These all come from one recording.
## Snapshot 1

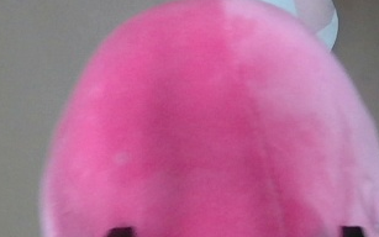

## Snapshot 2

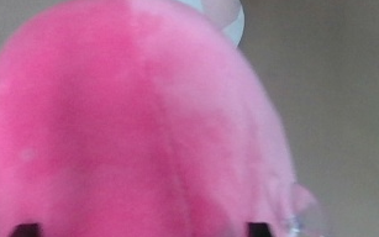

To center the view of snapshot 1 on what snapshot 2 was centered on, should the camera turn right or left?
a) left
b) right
b

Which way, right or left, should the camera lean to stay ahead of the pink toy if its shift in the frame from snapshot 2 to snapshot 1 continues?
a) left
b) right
b

